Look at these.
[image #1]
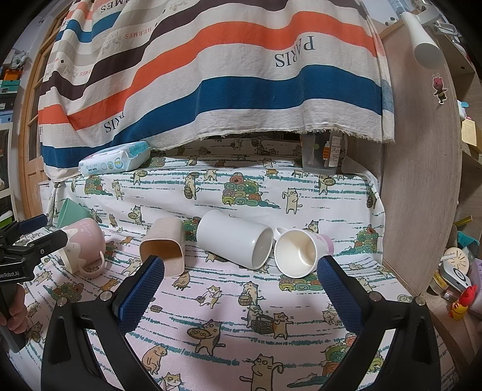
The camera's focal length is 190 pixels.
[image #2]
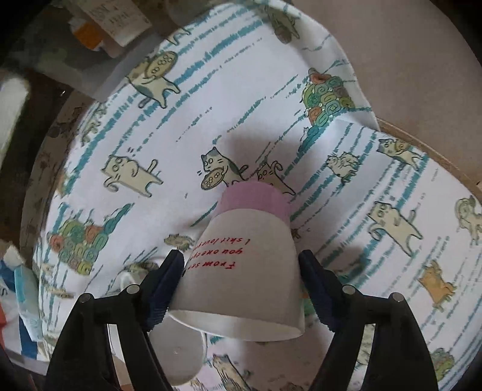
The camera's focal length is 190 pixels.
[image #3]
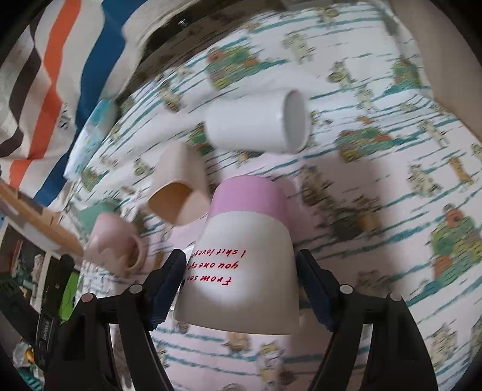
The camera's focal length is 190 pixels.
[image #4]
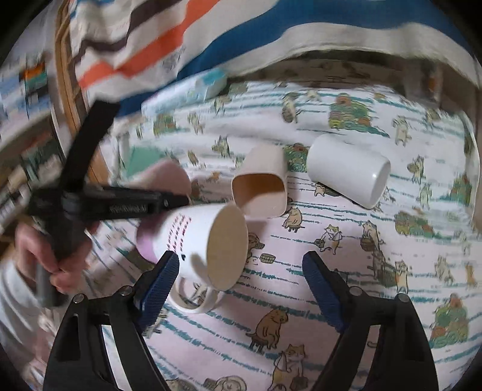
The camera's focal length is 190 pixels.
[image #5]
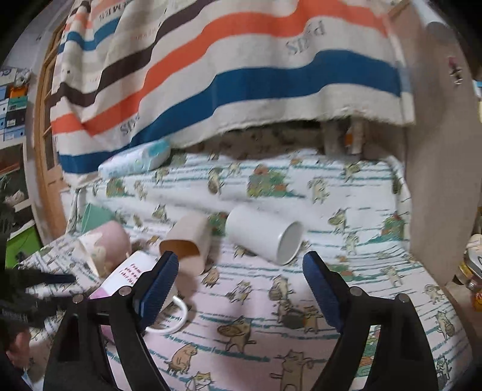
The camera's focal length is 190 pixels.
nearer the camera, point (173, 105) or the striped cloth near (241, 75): striped cloth near (241, 75)
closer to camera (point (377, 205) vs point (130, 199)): point (377, 205)
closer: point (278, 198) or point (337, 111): point (337, 111)
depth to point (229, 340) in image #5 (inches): 6.2
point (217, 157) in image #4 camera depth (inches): 15.5
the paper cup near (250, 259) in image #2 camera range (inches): 3.4
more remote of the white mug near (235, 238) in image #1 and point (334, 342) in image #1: white mug near (235, 238) in image #1
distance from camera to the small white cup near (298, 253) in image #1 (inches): 12.2
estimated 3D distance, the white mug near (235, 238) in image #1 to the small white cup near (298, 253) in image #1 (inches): 4.7
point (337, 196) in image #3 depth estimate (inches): 6.2
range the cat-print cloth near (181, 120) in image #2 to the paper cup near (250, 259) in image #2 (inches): 4.3
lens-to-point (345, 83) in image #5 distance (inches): 8.0
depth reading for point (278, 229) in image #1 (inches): 13.2
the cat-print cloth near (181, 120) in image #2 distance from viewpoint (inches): 4.9
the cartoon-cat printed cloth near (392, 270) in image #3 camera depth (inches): 3.9
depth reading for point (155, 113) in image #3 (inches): 9.6
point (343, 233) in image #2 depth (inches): 5.0
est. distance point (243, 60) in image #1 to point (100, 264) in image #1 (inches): 18.2
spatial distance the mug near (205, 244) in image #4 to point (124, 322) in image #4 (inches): 3.5
